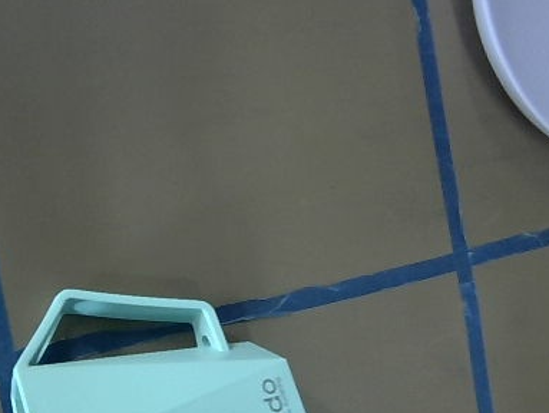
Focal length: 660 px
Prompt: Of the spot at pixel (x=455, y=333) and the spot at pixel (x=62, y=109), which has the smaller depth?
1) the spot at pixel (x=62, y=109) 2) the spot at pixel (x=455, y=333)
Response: 1

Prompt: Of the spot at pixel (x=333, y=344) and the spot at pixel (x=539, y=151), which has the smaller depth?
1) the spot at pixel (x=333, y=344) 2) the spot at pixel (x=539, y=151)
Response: 1

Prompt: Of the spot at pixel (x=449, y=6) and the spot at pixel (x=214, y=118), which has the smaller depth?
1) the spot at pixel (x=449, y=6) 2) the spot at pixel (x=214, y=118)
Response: 2

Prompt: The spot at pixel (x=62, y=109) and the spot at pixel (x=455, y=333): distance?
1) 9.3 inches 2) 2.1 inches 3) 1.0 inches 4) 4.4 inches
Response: 1

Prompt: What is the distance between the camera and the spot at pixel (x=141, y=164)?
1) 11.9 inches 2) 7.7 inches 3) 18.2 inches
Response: 1

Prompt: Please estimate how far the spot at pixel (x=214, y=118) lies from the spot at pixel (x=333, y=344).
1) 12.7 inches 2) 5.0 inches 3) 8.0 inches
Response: 2

